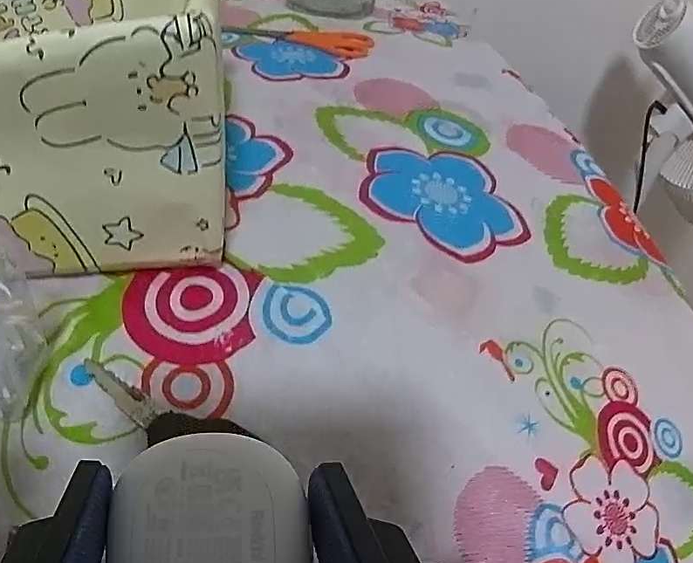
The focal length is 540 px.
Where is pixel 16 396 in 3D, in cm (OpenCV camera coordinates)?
(-9.8, 3.4, 13.7)

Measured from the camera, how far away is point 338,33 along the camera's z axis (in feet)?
1.31

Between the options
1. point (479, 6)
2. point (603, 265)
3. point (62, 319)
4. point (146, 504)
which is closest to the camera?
point (146, 504)

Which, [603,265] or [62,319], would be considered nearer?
[62,319]

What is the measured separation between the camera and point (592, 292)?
8.72 inches

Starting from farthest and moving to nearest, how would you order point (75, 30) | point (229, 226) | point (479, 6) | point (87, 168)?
point (479, 6) → point (229, 226) → point (87, 168) → point (75, 30)

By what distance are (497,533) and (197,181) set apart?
5.59 inches

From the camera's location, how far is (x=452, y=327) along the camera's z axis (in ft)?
0.64

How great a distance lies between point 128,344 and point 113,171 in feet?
0.19

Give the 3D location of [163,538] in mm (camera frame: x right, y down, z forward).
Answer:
(-35, 51, 94)

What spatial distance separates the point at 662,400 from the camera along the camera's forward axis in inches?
7.34

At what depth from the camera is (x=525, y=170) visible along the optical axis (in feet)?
0.93

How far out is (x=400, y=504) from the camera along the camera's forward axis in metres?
0.14

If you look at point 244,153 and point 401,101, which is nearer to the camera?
point 244,153

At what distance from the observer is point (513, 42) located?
62.5cm

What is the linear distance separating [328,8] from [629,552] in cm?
43.6

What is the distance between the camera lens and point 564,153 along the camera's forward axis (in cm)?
31.0

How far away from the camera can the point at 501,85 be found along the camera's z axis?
0.37 meters

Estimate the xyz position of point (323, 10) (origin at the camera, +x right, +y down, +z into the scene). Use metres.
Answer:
(-0.008, -0.234, 0.426)

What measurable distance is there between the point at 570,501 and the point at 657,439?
0.172 feet

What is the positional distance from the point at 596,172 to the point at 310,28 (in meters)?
0.25

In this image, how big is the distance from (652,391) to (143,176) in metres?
0.20

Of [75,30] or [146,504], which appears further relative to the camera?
[75,30]
